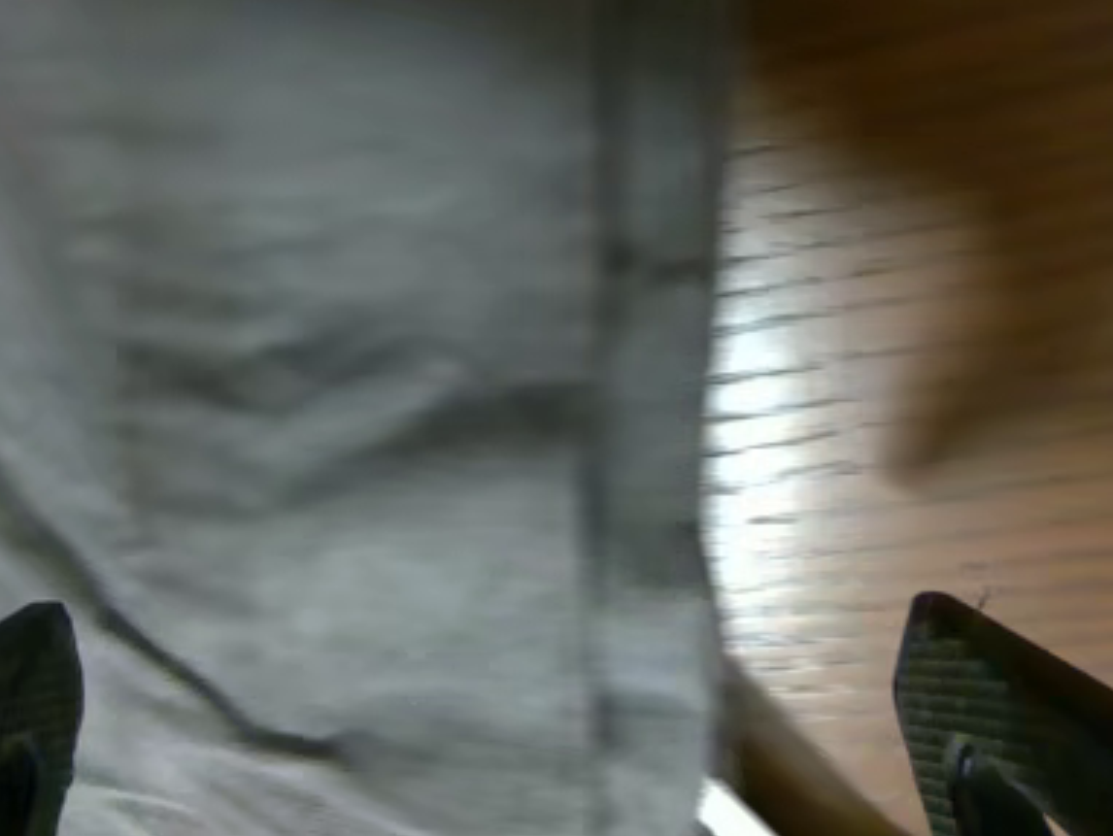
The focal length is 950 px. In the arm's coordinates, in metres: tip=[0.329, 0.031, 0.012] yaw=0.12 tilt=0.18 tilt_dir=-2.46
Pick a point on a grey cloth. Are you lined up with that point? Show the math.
Grey cloth: pixel (135, 141)
Going straight down, the gripper lands at: (516, 495)
Error right in the image ≈ -0.043 m
Error up in the image ≈ 0.044 m
Image right, in the arm's axes = (cos(yaw), sin(yaw)) = (cos(0.12), sin(0.12)) = (0.993, 0.120)
Image up, in the arm's axes = (-sin(yaw), cos(yaw)) = (-0.120, 0.993)
Move = error right × image right + error up × image up = -0.043 × (0.993, 0.120) + 0.044 × (-0.120, 0.993) = (-0.048, 0.039) m
Target = tip + move = (0.329, 0.031) + (-0.048, 0.039) = (0.281, 0.070) m
Distance to move = √((-0.048)² + 0.039²) = 0.062 m
Lined up (within 0.02 m)? 0.062 ≥ 0.02, so no
